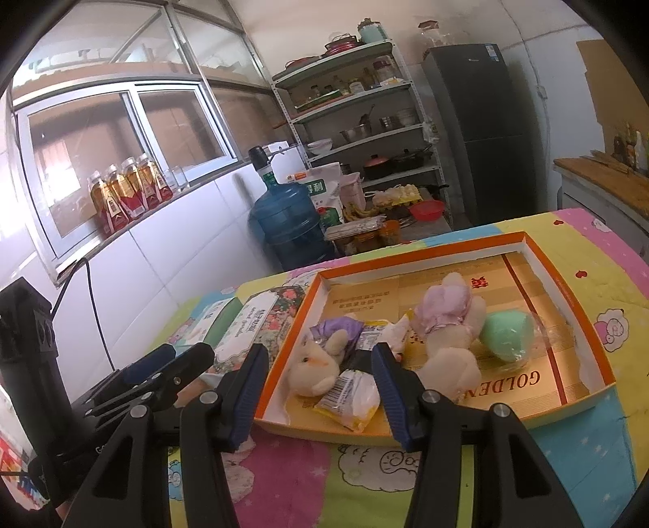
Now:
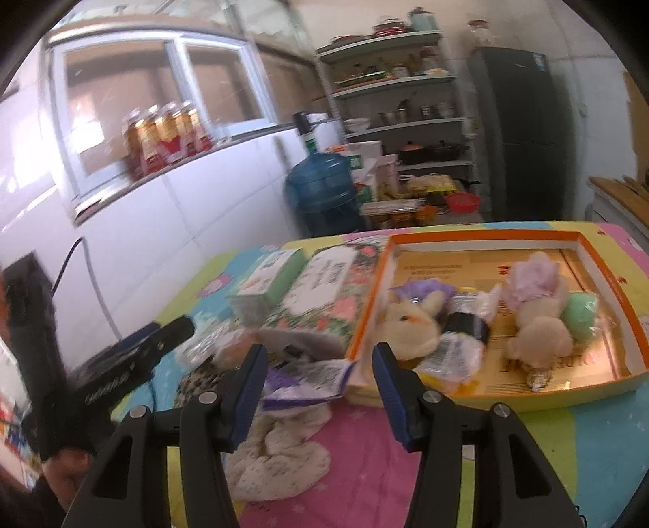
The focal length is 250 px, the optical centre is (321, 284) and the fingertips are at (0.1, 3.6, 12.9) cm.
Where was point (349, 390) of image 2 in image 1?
[265, 424]
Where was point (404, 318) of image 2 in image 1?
[305, 360]
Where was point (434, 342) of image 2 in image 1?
[330, 382]
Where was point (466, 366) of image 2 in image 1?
[359, 404]
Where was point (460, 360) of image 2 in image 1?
[352, 398]
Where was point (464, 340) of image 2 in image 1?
[359, 378]
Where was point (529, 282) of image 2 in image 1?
[434, 310]
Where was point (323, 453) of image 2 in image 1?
[248, 475]
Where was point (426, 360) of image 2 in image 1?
[324, 397]
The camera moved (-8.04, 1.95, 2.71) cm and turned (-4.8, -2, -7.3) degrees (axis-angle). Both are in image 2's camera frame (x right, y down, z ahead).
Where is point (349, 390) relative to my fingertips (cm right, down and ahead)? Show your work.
Match in image 1: (265, 424)
Lens distortion: too large to triangulate
Depth by eye ≈ 17.2 cm
Right of the camera ≈ 2.0 cm
Down from the camera ≈ 7.9 cm
From the fingertips = (right, down, depth) − fingertips = (2.0, 7.9, 17.2) − (0.1, 3.6, 12.9) = (1.9, 4.3, 4.3) cm
Between the fingers? no
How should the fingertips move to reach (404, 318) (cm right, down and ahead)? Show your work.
Match in image 1: (305, 360)
Lens distortion: small
Corrected for the turn = (305, 360) rotated by (4.8, 2, 7.3) degrees = (306, 336)
Parallax in x = 306 − 404 = -98 px
Pixels from centre = 306 − 321 = -15 px
Depth = (focal length × move right − pixels from centre × move ahead) / parallax = (250 × (-8.04) − (-15) × 2.71) / (-98) = (-2010 − (-40.65)) / (-98) = -1969.35 / (-98) = 20.1 cm
Right of the camera ≈ 7.0 cm
Down from the camera ≈ 2.9 cm
From the fingertips = (right, down, depth) − fingertips = (7.0, 2.9, 20.1) − (0.1, 3.6, 12.9) = (6.9, -0.7, 7.2) cm
Between the fingers? no
